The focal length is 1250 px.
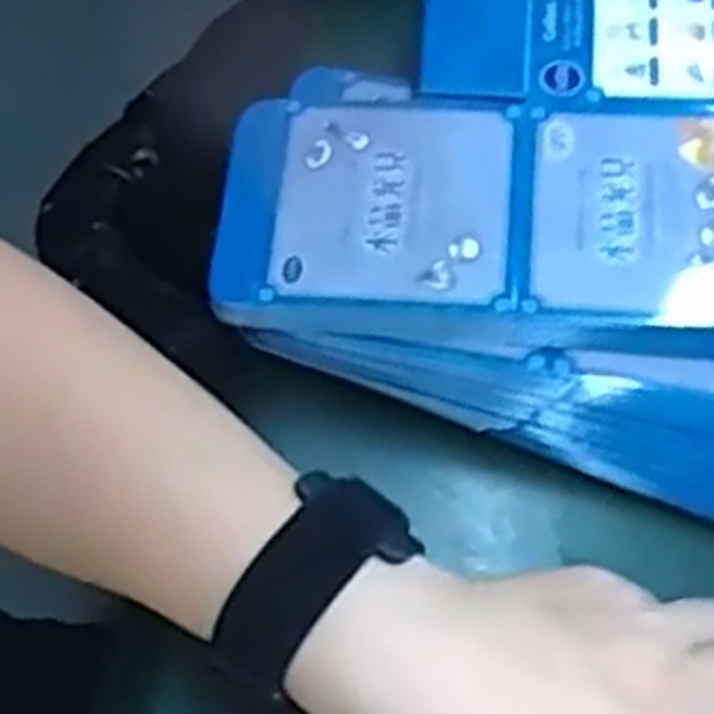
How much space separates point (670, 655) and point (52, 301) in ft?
0.62

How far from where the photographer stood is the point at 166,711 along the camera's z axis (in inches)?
15.54

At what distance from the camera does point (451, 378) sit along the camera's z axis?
0.40m

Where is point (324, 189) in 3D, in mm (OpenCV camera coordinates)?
(-11, -54, 404)

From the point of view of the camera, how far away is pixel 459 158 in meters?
0.40

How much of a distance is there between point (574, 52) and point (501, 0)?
33 millimetres

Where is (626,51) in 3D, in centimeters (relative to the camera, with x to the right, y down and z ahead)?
(8.9, -10.1, 41.8)

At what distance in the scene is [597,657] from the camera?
12.25 inches

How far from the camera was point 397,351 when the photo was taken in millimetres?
394

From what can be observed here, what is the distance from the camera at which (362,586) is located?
306 mm

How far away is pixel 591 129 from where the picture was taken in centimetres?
40.5

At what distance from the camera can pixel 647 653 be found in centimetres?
31.7

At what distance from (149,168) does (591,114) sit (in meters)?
0.36

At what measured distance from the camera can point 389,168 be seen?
1.324ft

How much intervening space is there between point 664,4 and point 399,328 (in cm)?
14.7

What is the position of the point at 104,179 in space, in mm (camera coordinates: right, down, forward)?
(-144, -101, 709)

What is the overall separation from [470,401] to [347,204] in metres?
0.07

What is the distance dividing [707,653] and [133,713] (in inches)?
7.14
